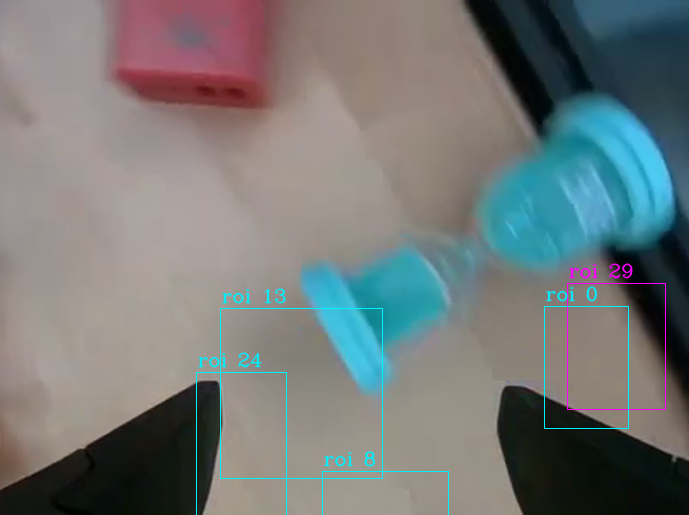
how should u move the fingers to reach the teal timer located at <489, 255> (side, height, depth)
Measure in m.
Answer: right: 0.051 m; up: 0.010 m; forward: 0.084 m
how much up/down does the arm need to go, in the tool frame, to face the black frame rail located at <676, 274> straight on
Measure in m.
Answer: up: 0.006 m
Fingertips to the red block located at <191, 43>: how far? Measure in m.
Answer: approximately 0.115 m
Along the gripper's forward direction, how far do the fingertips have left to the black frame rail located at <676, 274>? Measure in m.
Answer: approximately 0.076 m
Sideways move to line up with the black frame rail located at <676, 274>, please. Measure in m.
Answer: right: 0.111 m
